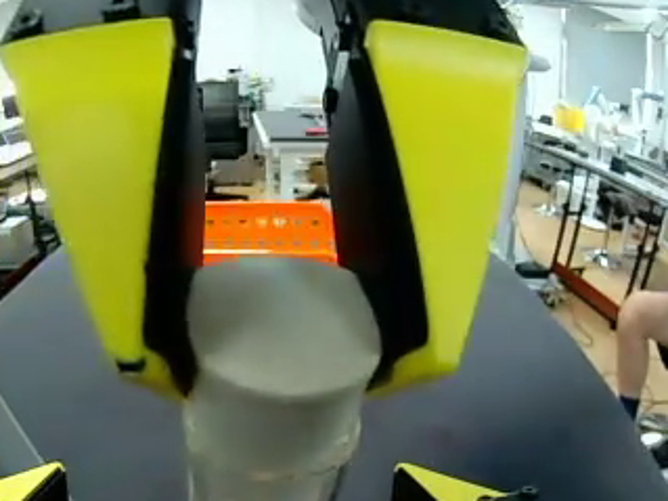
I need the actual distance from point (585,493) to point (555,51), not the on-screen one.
Estimated: 607.6 cm.
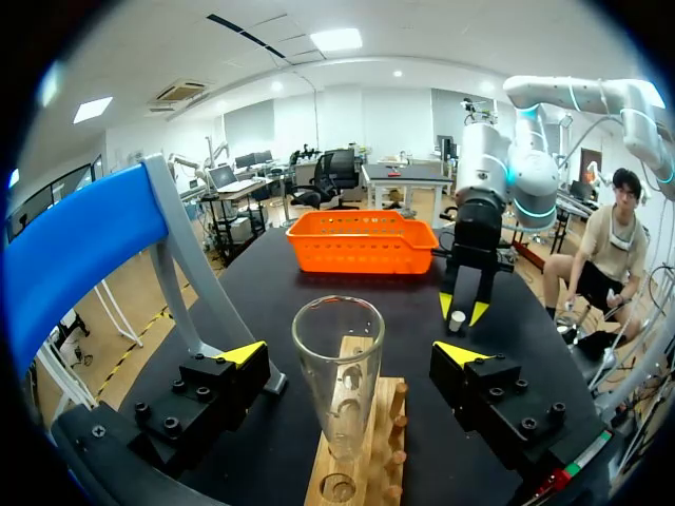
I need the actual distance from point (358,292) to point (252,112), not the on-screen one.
Estimated: 606.4 cm.
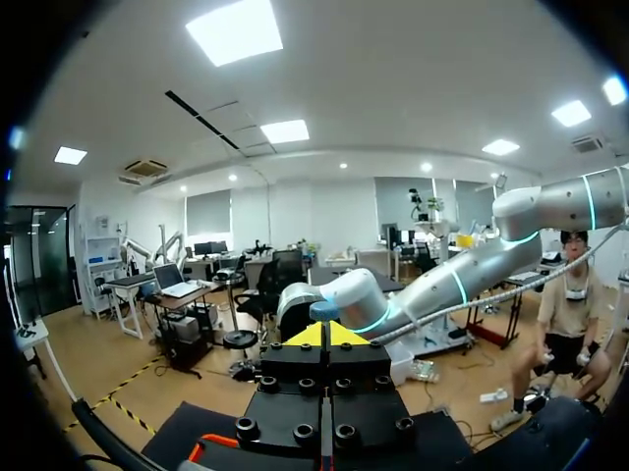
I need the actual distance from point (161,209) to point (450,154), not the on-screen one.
Estimated: 684.3 cm.
